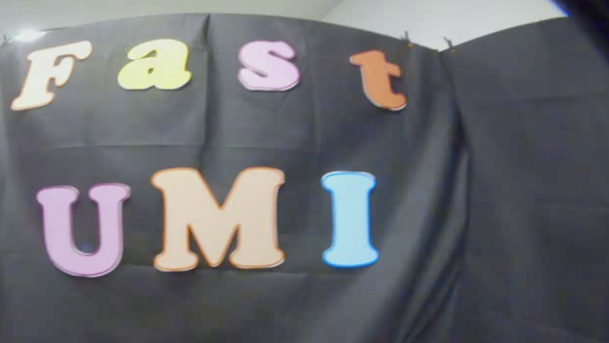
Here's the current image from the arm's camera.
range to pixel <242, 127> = 93 cm
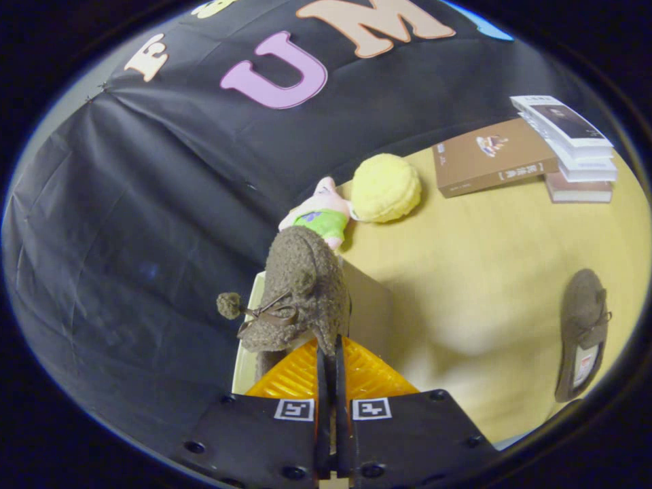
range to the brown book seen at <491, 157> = 31 cm
